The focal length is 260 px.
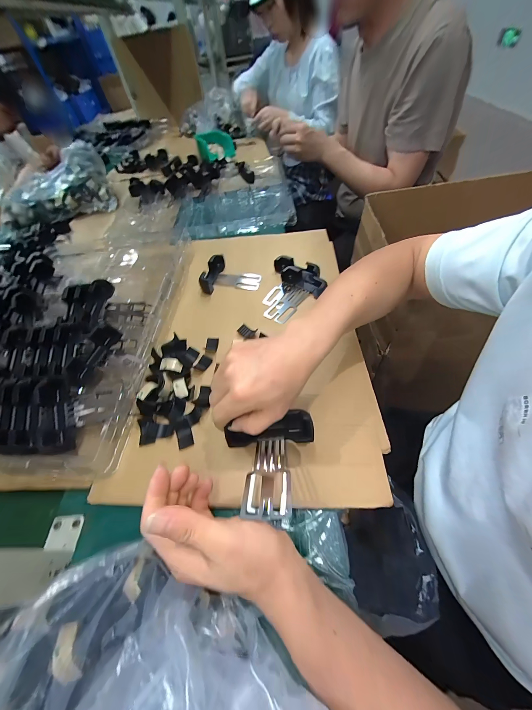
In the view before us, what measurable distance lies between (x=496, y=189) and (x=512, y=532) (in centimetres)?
80.9

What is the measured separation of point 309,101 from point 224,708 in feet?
4.869

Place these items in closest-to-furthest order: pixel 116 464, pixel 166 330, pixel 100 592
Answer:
pixel 100 592
pixel 116 464
pixel 166 330

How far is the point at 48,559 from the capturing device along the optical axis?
26.8 cm

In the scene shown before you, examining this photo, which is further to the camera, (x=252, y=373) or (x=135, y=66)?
(x=135, y=66)

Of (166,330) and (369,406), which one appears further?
(166,330)

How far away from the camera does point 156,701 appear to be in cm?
16.2

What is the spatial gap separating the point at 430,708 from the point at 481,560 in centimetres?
14.6

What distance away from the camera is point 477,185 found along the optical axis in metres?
0.664

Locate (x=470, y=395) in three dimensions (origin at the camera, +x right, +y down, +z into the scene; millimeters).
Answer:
(237, 47, 302)

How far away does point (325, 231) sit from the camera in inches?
25.03

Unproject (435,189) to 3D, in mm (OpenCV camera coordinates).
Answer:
(436, -423, 667)

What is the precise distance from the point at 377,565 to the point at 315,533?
0.169 meters

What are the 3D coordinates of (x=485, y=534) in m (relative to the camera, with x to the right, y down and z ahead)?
(0.237, 0.194, 0.281)

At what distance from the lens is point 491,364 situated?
0.274 metres

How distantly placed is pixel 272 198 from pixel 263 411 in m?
0.747

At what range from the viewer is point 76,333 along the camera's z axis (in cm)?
41.7

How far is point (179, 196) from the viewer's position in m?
0.850

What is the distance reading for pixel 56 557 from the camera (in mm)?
274

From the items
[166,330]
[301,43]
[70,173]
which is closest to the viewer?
[166,330]

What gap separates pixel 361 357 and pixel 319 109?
115.0cm

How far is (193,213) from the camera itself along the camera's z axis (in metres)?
0.784

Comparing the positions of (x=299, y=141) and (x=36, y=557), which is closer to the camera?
(x=36, y=557)
